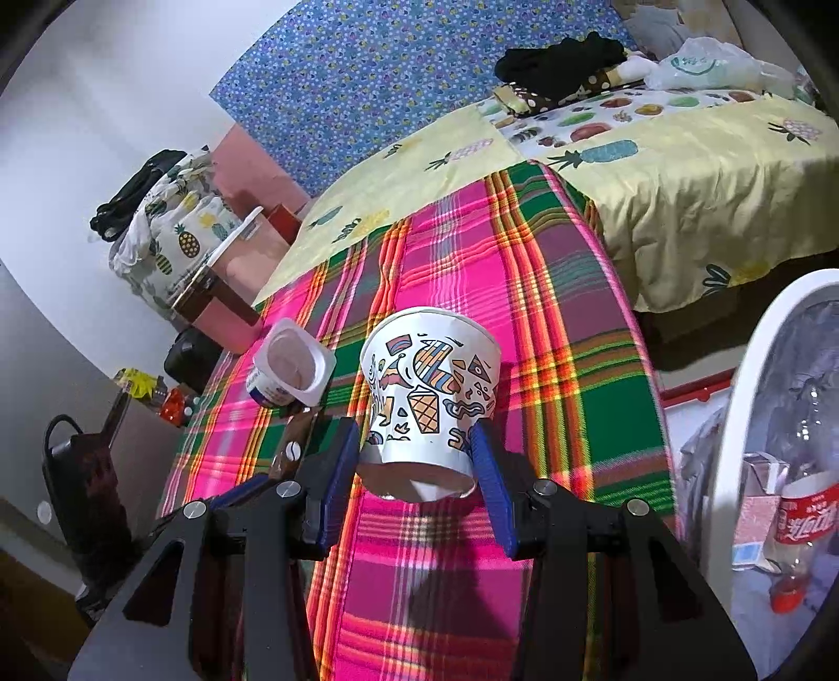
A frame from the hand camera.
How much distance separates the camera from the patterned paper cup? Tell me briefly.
The patterned paper cup lies at roughly 11.9 cm from the camera.
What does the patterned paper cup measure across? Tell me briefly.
From the image, the width of the patterned paper cup is estimated at 5.2 cm.
